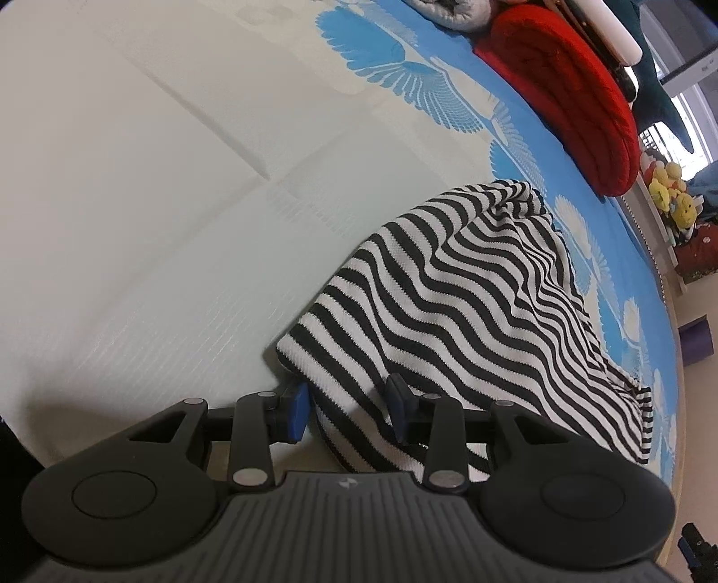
Measured in 3D, the distance from the black-and-white striped garment at <453, 295> to the surface at <100, 125> is 0.248 m.
Measured in 3D, the distance from the surface at <193, 71> to the surface at <88, 192> is 0.134 m.
Measured in 3D, the distance from the surface at <233, 484> to the surface at <68, 284> is 0.135 m.
Measured in 3D, the distance from the surface at <569, 77> to the surface at <269, 385> is 0.872 m.
The scene depth at the surface at <269, 385> is 0.153 m.
From the camera, the black-and-white striped garment at <453, 295> is more distant than the surface at <68, 284> by 0.071 m.
Measured from the camera, the surface at <569, 77> is 0.529 m away.
